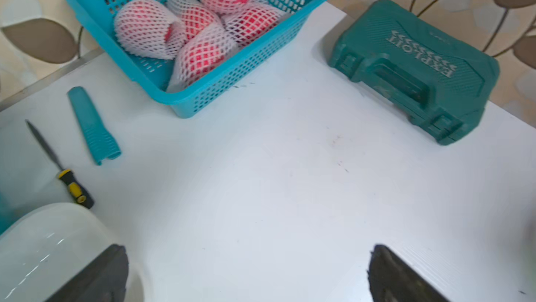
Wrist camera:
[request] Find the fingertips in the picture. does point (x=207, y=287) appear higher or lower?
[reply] lower
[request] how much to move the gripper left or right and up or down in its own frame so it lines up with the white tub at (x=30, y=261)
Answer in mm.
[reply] left 234 mm; down 160 mm
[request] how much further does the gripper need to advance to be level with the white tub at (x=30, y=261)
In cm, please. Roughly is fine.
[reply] ~11 cm
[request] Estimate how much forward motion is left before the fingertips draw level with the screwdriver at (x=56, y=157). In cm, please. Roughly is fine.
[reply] ~21 cm
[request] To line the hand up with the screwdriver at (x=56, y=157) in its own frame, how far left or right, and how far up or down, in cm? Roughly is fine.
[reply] left 26 cm; down 11 cm
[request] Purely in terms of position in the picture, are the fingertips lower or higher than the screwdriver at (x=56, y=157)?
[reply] lower
